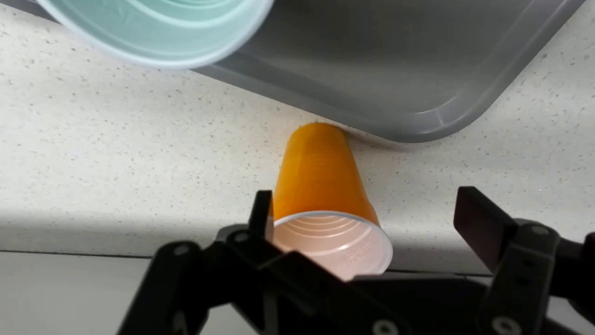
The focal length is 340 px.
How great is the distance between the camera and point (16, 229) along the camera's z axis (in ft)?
1.332

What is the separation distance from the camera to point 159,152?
0.322m

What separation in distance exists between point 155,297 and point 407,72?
0.235 metres

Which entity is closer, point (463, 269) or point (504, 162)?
point (504, 162)

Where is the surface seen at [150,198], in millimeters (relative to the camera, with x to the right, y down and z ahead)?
(-162, 37, 365)

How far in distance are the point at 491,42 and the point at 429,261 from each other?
28.1cm

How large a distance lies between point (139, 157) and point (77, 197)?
0.341 ft

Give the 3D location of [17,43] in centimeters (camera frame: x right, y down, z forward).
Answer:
(-21.3, -9.0, 25.5)

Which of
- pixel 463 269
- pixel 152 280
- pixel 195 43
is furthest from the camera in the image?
pixel 463 269

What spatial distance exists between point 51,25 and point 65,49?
1.8cm

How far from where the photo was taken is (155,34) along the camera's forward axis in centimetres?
14.3

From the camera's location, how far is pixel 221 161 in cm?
32.8

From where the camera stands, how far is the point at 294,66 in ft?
0.848

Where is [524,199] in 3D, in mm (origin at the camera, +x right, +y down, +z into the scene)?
(232, 37, 352)

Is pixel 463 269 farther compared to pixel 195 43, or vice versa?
pixel 463 269

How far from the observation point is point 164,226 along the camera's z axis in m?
0.395

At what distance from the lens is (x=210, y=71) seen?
0.814 ft

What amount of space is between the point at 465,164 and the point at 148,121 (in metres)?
0.295

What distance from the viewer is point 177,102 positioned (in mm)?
286

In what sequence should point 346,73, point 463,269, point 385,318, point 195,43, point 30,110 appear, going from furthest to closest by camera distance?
1. point 463,269
2. point 30,110
3. point 346,73
4. point 195,43
5. point 385,318

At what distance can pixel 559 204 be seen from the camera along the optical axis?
35.6 cm

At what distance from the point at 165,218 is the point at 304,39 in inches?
10.24
